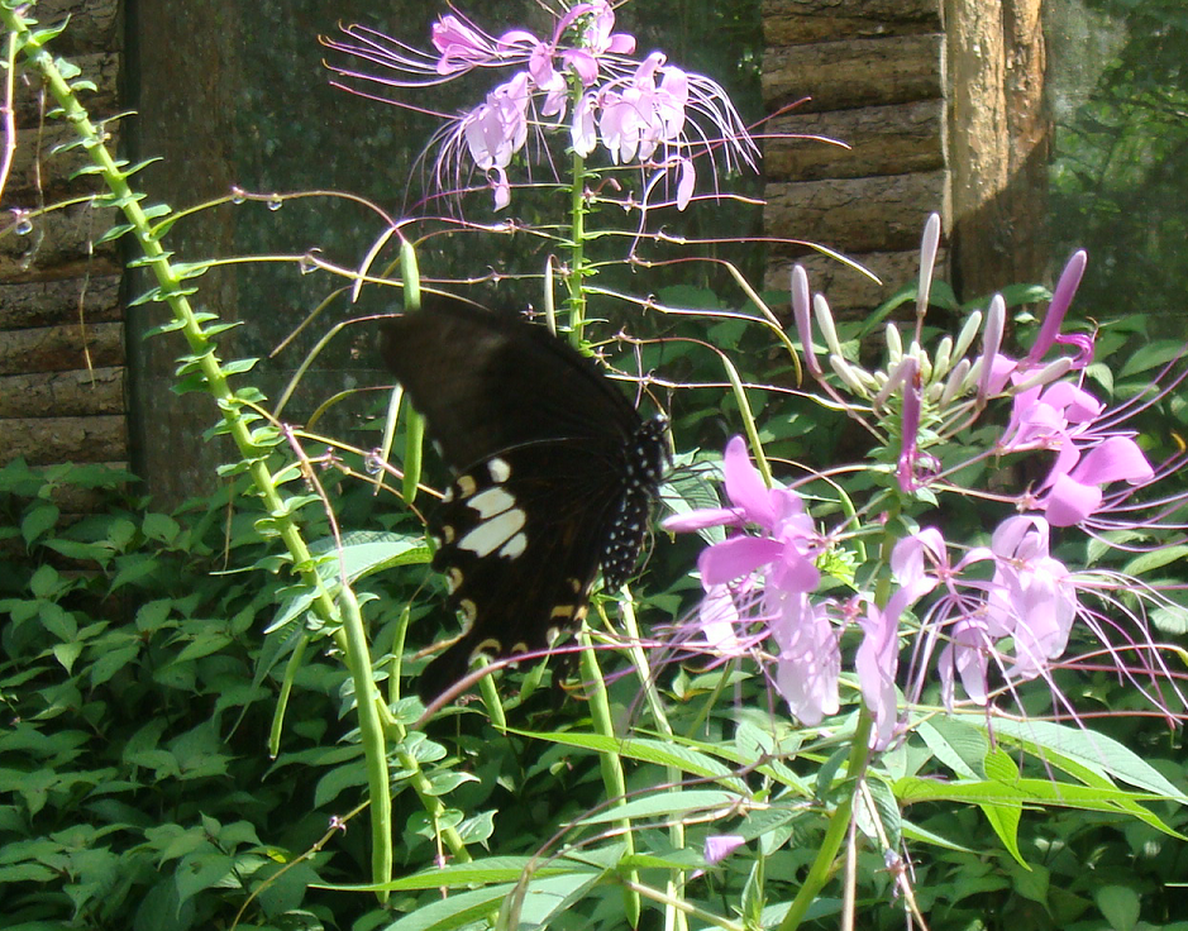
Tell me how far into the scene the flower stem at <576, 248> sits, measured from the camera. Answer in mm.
386

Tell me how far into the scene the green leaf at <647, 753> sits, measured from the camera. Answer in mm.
306

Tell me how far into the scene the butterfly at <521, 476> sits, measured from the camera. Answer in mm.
425

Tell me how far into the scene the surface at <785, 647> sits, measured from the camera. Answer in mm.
281

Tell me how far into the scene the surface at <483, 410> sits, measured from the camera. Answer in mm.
396

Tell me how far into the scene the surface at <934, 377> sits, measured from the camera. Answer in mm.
302

